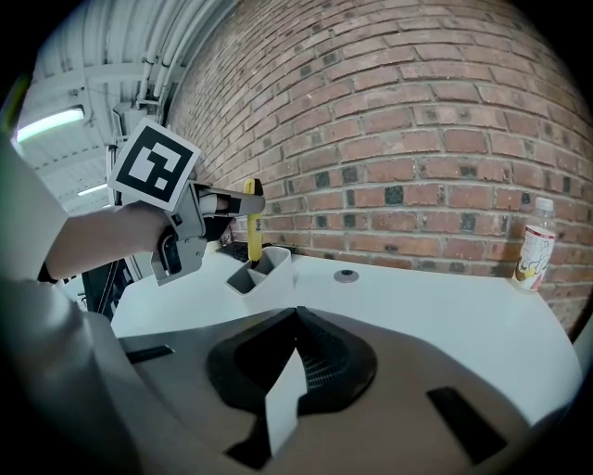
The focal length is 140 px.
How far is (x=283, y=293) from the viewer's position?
26.3cm

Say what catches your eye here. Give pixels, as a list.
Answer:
- white divided box (268,273)

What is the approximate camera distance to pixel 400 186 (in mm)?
255

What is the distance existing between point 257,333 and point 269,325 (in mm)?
12

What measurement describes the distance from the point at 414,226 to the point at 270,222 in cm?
45.8

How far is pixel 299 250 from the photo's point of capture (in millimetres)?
485

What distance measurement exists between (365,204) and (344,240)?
0.11m

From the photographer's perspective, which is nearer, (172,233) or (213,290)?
(172,233)

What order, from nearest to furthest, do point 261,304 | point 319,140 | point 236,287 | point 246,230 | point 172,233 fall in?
point 172,233 → point 261,304 → point 236,287 → point 319,140 → point 246,230

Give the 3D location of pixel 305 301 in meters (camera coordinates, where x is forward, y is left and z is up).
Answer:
(0.256, -0.016, -0.118)

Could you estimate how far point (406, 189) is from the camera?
0.822 feet

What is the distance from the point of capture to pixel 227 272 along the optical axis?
16.57 inches

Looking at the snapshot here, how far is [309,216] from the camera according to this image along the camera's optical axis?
421 mm

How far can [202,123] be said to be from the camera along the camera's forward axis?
0.63 metres

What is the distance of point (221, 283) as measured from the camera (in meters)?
0.36

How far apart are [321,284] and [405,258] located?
21.7 cm

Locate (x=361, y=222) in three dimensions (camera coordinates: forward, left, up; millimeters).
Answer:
(334, -163, 43)

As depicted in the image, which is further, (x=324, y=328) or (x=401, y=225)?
(x=401, y=225)
